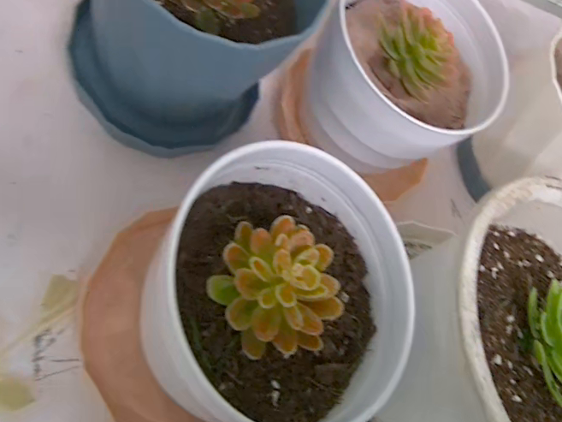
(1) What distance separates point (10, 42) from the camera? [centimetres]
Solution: 37.3
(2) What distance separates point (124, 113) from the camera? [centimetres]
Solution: 38.0
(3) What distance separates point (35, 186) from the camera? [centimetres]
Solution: 35.5
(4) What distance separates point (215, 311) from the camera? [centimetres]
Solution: 28.3
